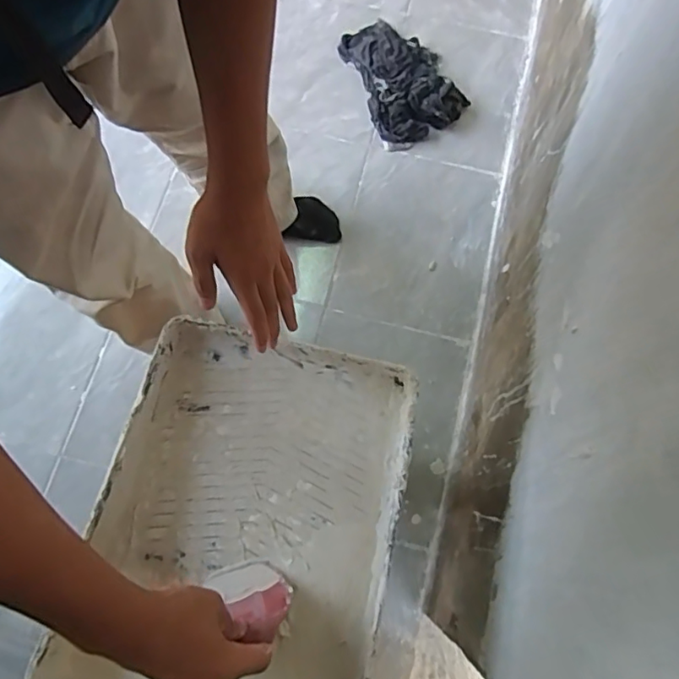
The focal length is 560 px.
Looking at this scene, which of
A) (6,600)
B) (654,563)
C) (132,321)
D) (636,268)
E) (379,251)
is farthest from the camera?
(379,251)

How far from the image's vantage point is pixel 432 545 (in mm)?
977

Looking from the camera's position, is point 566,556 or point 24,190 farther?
point 24,190

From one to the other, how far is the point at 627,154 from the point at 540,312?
220mm

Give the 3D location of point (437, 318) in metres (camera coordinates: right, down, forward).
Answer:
(0.196, -0.042, 1.117)

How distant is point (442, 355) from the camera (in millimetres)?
1091

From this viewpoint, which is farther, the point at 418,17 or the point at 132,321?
the point at 418,17

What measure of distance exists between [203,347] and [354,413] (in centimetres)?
17.7

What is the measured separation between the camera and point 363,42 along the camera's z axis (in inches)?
50.34

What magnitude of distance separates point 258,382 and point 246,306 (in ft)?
0.390

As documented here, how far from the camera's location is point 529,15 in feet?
4.369

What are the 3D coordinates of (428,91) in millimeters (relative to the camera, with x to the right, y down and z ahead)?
(195, -542, 1208)

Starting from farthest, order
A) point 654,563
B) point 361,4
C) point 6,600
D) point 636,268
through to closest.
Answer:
point 361,4 > point 636,268 > point 6,600 > point 654,563

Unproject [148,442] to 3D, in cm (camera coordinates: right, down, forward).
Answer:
(-19.6, 10.5, 57.5)

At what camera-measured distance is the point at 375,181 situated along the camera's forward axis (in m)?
1.219

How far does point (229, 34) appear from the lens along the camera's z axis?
392 mm

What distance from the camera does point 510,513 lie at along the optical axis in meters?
0.603

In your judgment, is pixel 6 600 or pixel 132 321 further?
pixel 132 321

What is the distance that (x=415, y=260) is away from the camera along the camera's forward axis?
45.64 inches

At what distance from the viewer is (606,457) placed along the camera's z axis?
1.320 feet

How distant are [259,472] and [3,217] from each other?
1.167 feet

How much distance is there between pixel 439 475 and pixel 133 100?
2.540 feet

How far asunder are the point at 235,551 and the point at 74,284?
356mm
